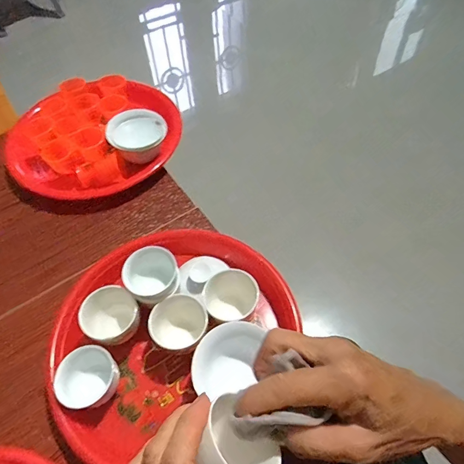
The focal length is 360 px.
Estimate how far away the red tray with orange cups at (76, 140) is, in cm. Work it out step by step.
Opposite edges: (6, 136), (182, 136)
Actual size ≈ 25.7 cm
Size in pixels = 182 − 6 = 176 px
Distance from the camera = focal length × actual size ÷ size in pixels = 360 × 25.7 ÷ 176 = 52.6 cm
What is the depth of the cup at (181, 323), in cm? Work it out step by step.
Opposite edges: (147, 322), (208, 322)
Actual size ≈ 6.3 cm
Size in pixels = 208 − 147 = 61 px
Distance from the camera = focal length × actual size ÷ size in pixels = 360 × 6.3 ÷ 61 = 37.2 cm
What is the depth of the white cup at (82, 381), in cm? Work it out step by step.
Opposite edges: (53, 378), (120, 378)
Actual size ≈ 6.4 cm
Size in pixels = 120 − 53 = 67 px
Distance from the camera = focal length × actual size ÷ size in pixels = 360 × 6.4 ÷ 67 = 34.4 cm
